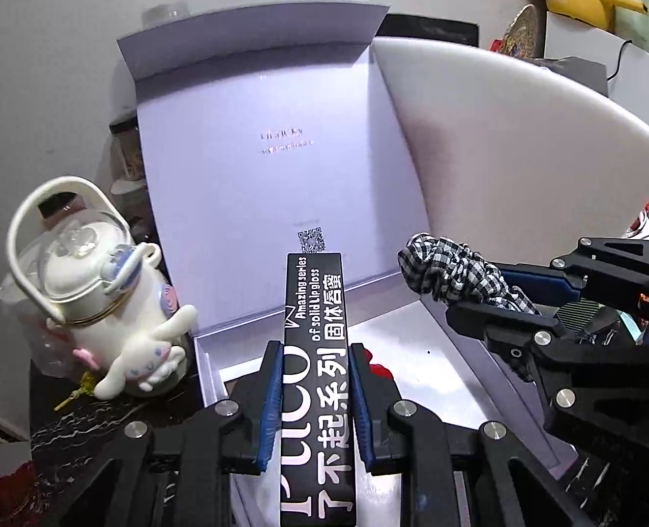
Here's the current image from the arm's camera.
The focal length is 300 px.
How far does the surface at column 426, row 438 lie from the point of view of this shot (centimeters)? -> About 6.5 centimeters.
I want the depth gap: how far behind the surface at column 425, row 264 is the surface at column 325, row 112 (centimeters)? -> 10.1 centimeters.
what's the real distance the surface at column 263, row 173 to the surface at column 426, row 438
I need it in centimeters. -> ~20.6 centimeters
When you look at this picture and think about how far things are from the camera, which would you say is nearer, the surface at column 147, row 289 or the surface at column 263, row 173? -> The surface at column 147, row 289, it seems.
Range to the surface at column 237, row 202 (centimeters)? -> Approximately 21.7 centimeters.
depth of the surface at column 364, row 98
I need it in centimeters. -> That's 24.0 centimeters.
